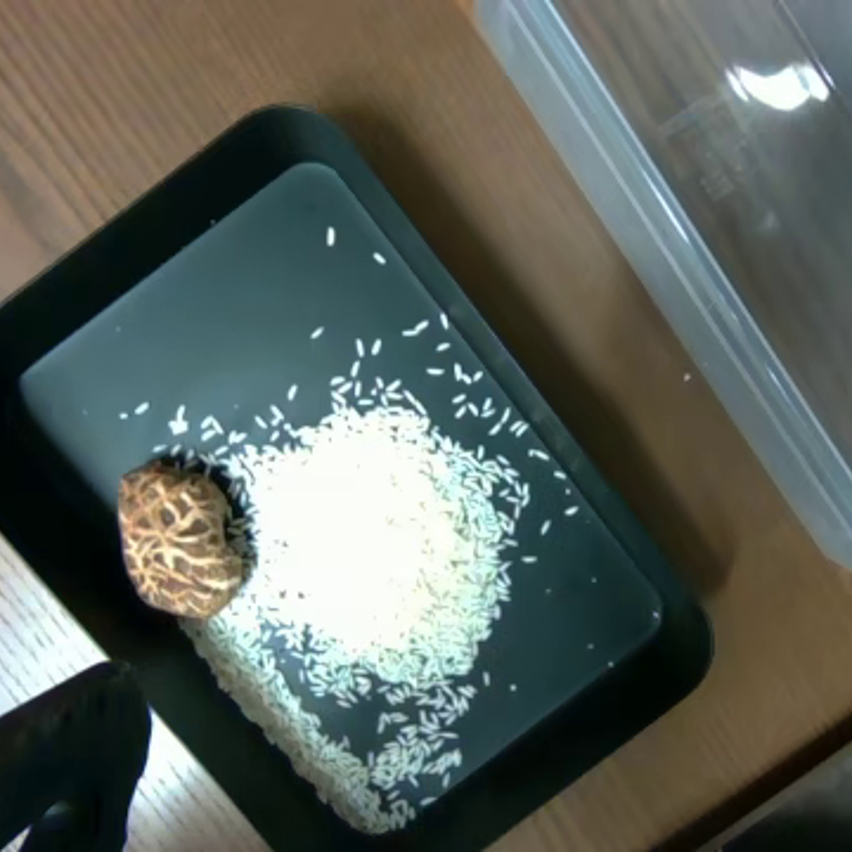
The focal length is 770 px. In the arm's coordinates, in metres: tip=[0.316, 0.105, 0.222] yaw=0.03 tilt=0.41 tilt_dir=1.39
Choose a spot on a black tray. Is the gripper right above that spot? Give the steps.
Black tray: pixel (84, 351)
Spot straight below the gripper: (458, 477)
Gap right in the picture ≈ -0.154 m
Gap up in the picture ≈ 0.051 m
Picture right, in the arm's axes = (cos(yaw), sin(yaw)) = (cos(0.03), sin(0.03)) = (1.000, 0.030)
Picture up, in the arm's axes = (-sin(yaw), cos(yaw)) = (-0.030, 1.000)
Move = gap right × picture right + gap up × picture up = -0.154 × (1.000, 0.030) + 0.051 × (-0.030, 1.000) = (-0.156, 0.046) m
New position = tip + move = (0.316, 0.105) + (-0.156, 0.046) = (0.160, 0.151) m
Length of the move = √((-0.156)² + 0.046²) = 0.163 m
Lined up (within 0.02 m)? 0.163 ≥ 0.02, so no
